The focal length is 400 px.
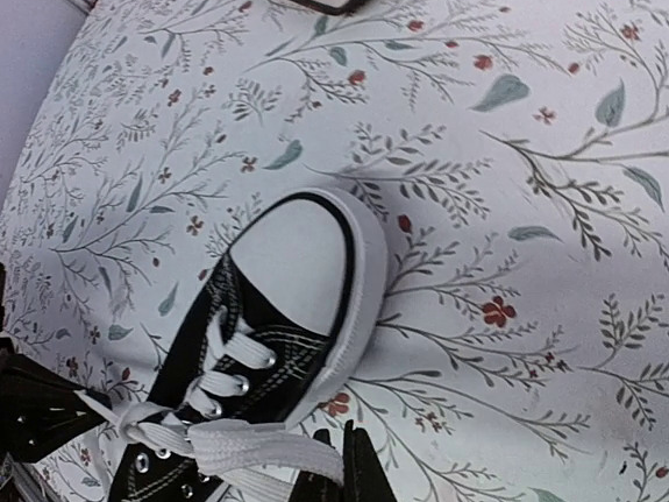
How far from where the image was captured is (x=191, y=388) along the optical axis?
0.162 m

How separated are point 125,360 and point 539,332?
264mm

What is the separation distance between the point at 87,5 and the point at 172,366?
0.761 metres

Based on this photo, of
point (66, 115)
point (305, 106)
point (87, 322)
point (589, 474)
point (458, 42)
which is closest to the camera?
point (589, 474)

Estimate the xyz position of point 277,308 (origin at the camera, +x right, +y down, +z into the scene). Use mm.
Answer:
(-24, 24, 164)

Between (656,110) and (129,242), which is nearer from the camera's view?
(656,110)

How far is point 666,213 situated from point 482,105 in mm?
110

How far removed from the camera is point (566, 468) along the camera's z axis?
133 millimetres

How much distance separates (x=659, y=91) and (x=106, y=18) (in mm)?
680

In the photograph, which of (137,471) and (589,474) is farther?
(137,471)

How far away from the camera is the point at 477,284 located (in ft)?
0.561

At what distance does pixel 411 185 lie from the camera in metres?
0.197

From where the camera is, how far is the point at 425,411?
166mm

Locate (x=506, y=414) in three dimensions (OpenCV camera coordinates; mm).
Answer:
(74, 71, 151)

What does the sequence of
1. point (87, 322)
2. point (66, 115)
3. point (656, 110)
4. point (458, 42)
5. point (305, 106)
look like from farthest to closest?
point (66, 115) > point (87, 322) > point (305, 106) > point (458, 42) > point (656, 110)

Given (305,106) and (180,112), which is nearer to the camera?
(305,106)

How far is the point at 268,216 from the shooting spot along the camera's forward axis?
18.3 centimetres

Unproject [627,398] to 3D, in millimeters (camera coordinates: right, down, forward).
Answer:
(125, 64, 129)

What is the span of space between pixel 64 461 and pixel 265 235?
0.979 feet

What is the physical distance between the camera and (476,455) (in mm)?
151

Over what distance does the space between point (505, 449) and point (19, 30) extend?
2.792 ft

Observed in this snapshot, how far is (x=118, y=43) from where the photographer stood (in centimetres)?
41.1

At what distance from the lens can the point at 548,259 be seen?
6.30 inches
